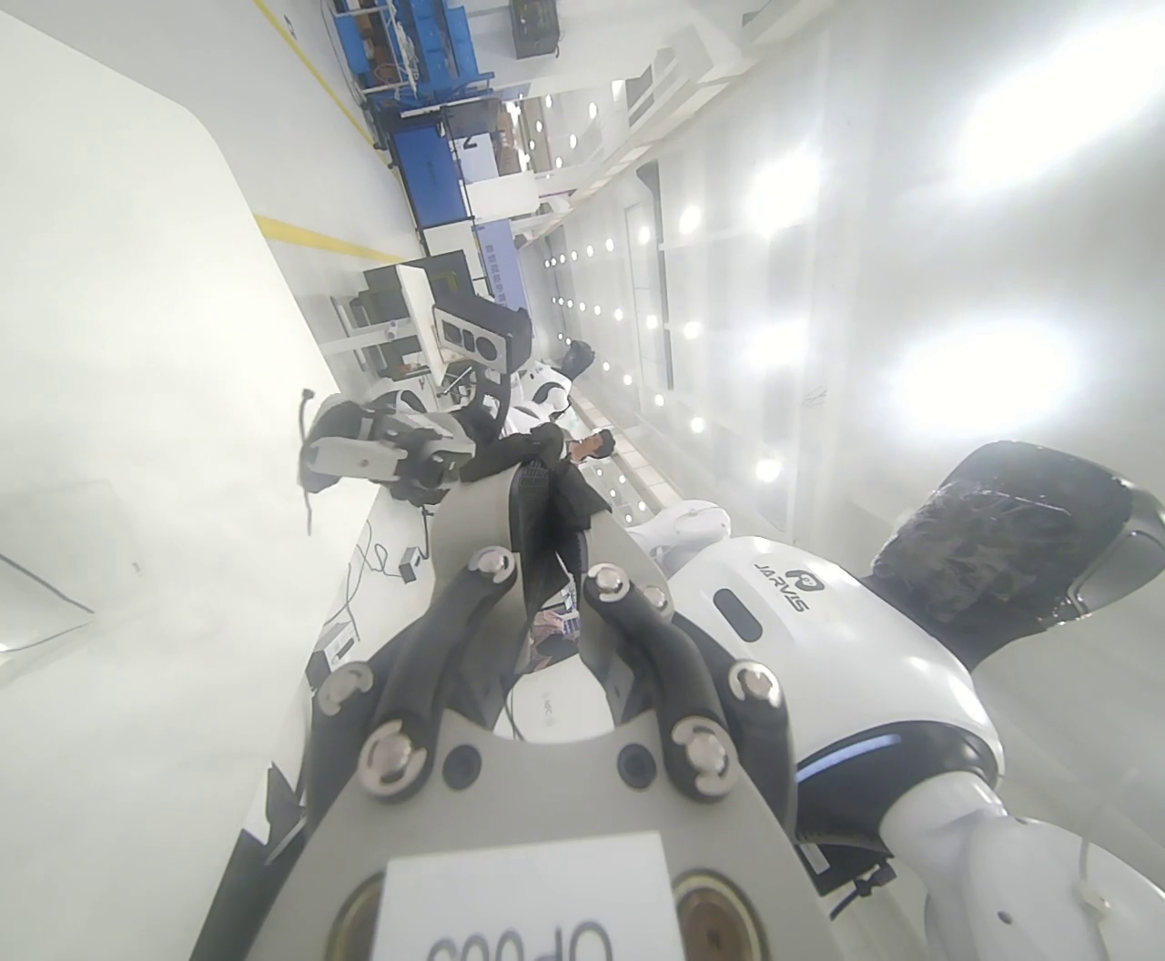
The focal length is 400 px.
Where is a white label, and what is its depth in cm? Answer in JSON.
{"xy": [592, 899], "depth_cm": 4.7}
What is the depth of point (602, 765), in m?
0.06
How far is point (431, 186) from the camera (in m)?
5.26
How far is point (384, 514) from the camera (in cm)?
250.3
